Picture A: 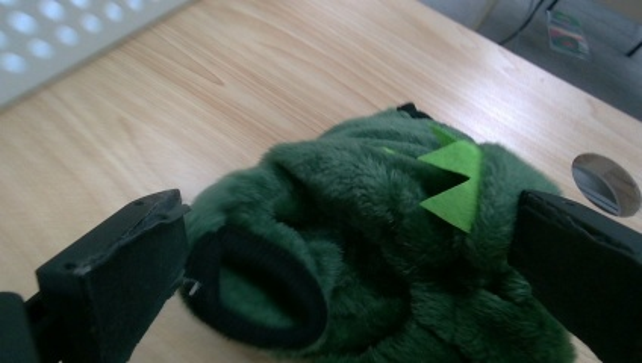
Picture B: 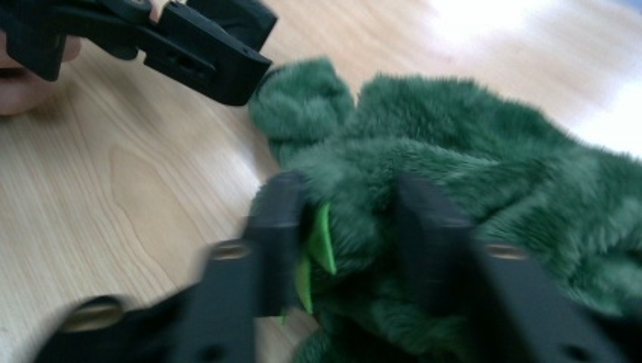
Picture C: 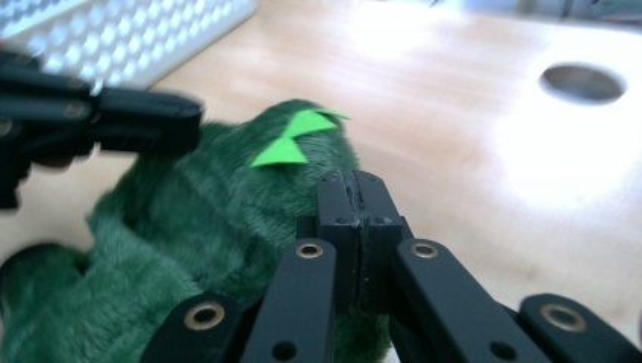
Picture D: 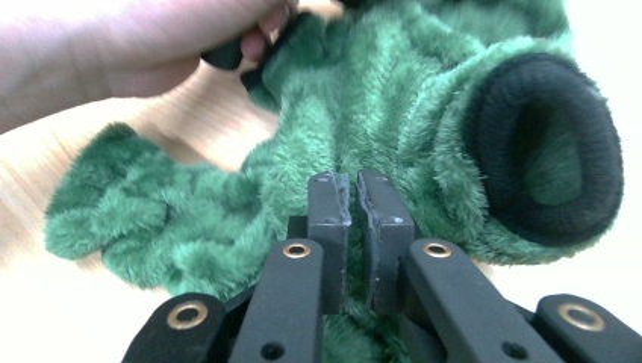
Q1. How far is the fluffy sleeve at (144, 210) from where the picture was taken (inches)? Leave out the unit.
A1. 5.7

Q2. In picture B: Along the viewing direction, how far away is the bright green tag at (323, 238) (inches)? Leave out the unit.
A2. 3.5

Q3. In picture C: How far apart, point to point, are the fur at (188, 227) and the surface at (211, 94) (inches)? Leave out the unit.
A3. 7.3

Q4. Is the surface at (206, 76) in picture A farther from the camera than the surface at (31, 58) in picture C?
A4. Yes

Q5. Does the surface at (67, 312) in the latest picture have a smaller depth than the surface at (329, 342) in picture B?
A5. No

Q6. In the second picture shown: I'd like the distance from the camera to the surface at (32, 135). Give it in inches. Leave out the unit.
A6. 6.5

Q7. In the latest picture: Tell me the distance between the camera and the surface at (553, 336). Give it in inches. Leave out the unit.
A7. 2.1

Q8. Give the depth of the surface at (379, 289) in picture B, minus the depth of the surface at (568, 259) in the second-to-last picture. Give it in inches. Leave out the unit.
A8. -2.3

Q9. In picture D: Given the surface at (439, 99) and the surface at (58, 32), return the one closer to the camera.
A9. surface at (439, 99)

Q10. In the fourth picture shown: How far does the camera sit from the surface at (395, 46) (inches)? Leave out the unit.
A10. 6.2

